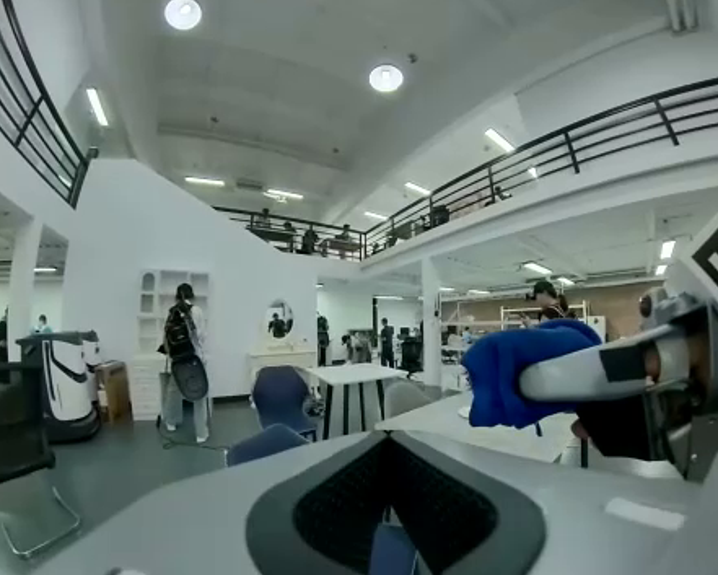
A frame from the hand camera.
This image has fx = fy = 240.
Operator: How far from the camera would you say pixel x=290, y=390 is? In m, please.
Robot: 1.88
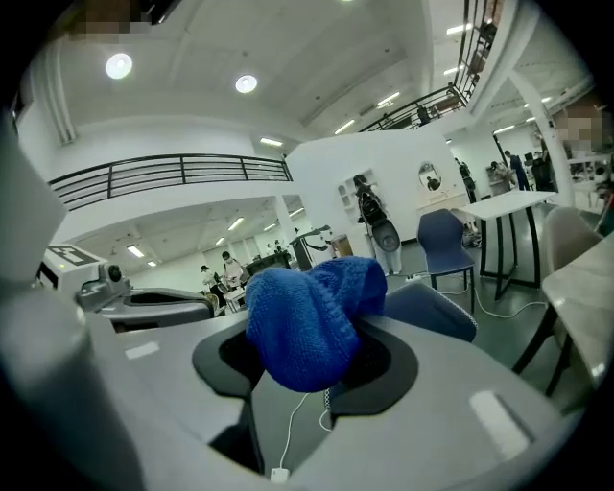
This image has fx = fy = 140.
Operator: How far from the camera would you say pixel x=401, y=135 is? In m, please.
Robot: 2.26
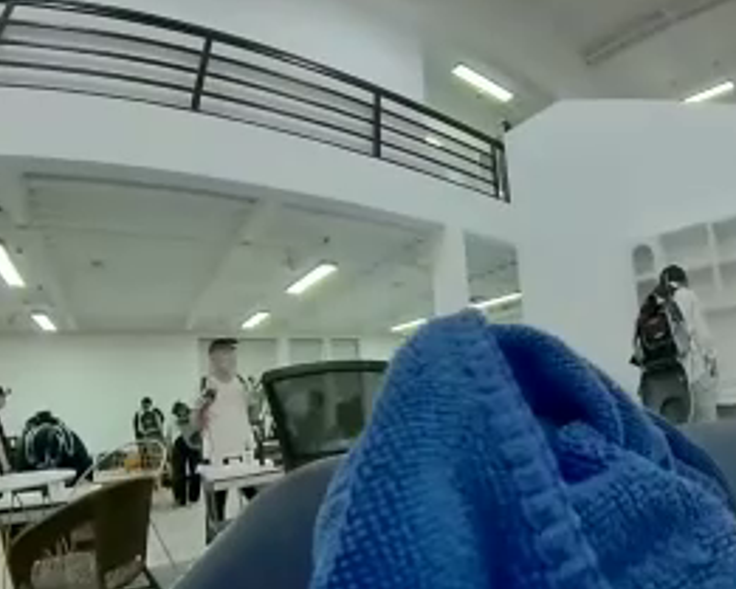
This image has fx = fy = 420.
Operator: How far from the camera would you say pixel x=579, y=54 is? In m, please.
Robot: 5.89
